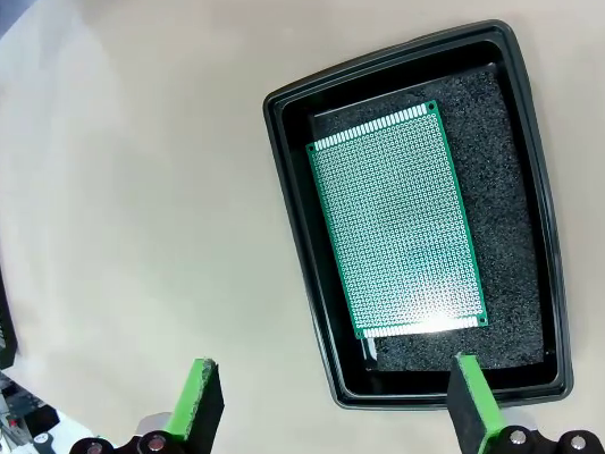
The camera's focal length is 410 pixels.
how about the spot at (469, 76), is it farther than 10 cm from the camera
Write 1 for yes and 0 for no.
1
The spot at (117, 329) — depth?
approximately 38.2 cm
For this image, determine the depth of the spot at (528, 258).
approximately 18.2 cm
